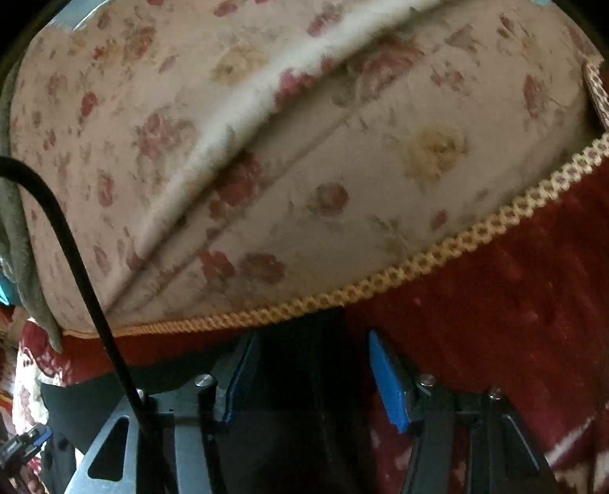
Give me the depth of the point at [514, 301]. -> 71 millimeters.
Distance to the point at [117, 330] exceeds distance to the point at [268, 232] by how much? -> 89 millimeters.
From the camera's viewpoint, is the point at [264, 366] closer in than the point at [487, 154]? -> No.
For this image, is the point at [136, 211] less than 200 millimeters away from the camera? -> Yes.
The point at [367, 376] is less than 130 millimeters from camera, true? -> Yes.
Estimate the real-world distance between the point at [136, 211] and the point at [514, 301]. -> 199 millimeters.
